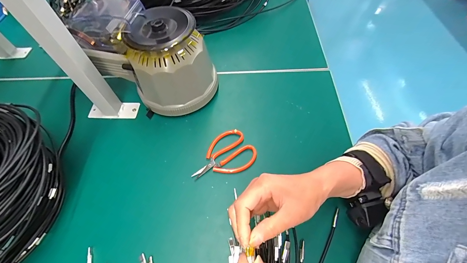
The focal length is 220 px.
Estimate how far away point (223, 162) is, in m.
0.38
